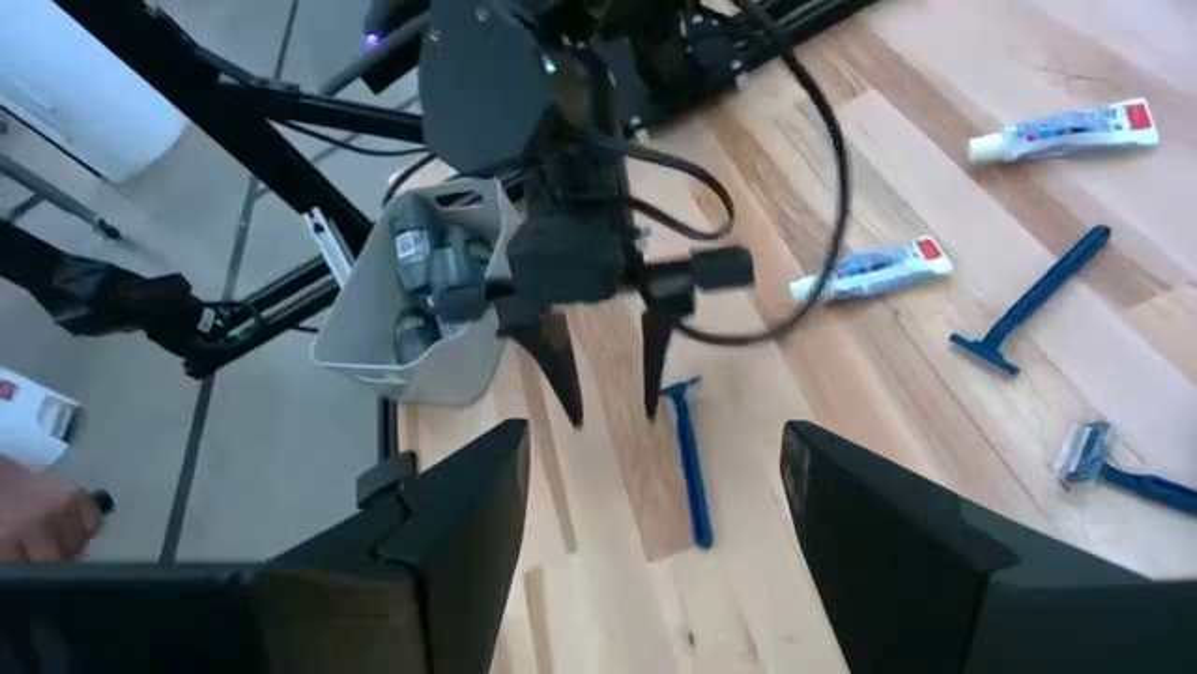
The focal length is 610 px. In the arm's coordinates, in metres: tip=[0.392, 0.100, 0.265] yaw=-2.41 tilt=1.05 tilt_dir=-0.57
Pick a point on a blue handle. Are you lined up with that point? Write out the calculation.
Blue handle: pixel (1091, 244)
Where the gripper would land if lowered vertically: (847, 663)
Offset right in the picture ≈ 0.192 m
Offset up in the picture ≈ 0.212 m
Picture right, in the arm's axes = (cos(yaw), sin(yaw)) = (cos(-2.41), sin(-2.41)) = (-0.744, -0.668)
Picture up, in the arm's axes = (-sin(yaw), cos(yaw)) = (0.668, -0.744)
Move = offset right × picture right + offset up × picture up = 0.192 × (-0.744, -0.668) + 0.212 × (0.668, -0.744) = (-0.001, -0.286) m
Target = tip + move = (0.392, 0.100) + (-0.001, -0.286) = (0.391, -0.186) m
Distance to move = √((-0.001)² + (-0.286)²) = 0.286 m
Lined up (within 0.02 m)? 0.286 ≥ 0.02, so no
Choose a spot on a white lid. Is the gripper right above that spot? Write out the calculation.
White lid: pixel (986, 146)
Where the gripper would land if lowered vertically: (847, 663)
Offset right in the picture ≈ 0.166 m
Offset up in the picture ≈ 0.305 m
Picture right, in the arm's axes = (cos(yaw), sin(yaw)) = (cos(-2.41), sin(-2.41)) = (-0.744, -0.668)
Picture up, in the arm's axes = (-sin(yaw), cos(yaw)) = (0.668, -0.744)
Move = offset right × picture right + offset up × picture up = 0.166 × (-0.744, -0.668) + 0.305 × (0.668, -0.744) = (0.080, -0.338) m
Target = tip + move = (0.392, 0.100) + (0.080, -0.338) = (0.472, -0.238) m
Distance to move = √(0.080² + (-0.338)²) = 0.347 m
Lined up (within 0.02 m)? 0.347 ≥ 0.02, so no
